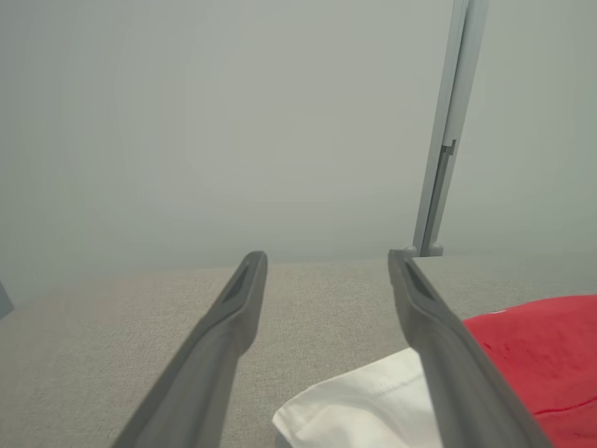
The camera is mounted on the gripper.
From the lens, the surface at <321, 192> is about 0.680 metres away.
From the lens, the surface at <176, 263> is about 0.717 metres away.
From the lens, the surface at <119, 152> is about 0.618 metres away.
